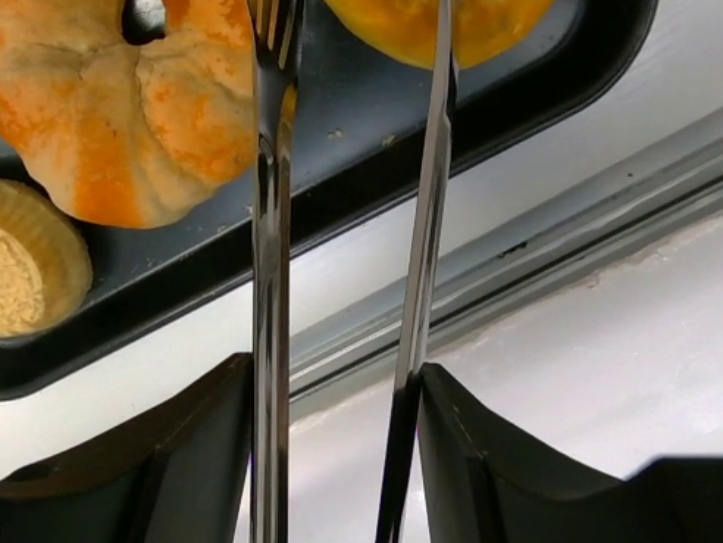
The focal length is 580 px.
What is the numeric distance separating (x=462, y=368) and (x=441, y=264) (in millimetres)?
58

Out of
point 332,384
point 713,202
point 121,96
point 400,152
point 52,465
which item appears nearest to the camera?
point 52,465

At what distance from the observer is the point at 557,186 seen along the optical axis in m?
0.254

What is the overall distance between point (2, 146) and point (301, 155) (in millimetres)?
117

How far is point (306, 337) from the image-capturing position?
287 mm

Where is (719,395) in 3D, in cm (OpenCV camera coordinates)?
(20.1, 6.9, 31.9)

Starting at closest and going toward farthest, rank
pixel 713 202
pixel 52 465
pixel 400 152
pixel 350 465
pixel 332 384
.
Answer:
pixel 52 465 < pixel 400 152 < pixel 713 202 < pixel 332 384 < pixel 350 465

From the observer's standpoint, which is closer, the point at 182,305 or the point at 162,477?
the point at 162,477

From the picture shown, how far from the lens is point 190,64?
185 millimetres

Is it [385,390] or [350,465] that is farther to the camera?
[350,465]

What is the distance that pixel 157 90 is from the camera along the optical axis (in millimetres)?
183

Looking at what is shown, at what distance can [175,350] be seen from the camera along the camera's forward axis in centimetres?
28.4

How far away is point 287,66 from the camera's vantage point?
14.9 centimetres

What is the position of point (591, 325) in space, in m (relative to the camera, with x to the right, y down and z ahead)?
(0.114, 0.027, 0.285)

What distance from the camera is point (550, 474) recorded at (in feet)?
0.240

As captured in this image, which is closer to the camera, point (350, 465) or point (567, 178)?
point (567, 178)

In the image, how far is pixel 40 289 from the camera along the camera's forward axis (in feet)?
0.721

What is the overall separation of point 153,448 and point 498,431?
54mm

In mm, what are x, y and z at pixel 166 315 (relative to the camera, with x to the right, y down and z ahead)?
(-84, 19, 248)

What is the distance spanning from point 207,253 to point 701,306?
0.238 m

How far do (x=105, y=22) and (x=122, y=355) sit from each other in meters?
0.158

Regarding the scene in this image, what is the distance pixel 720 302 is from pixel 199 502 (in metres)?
0.277

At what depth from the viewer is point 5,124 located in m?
0.186
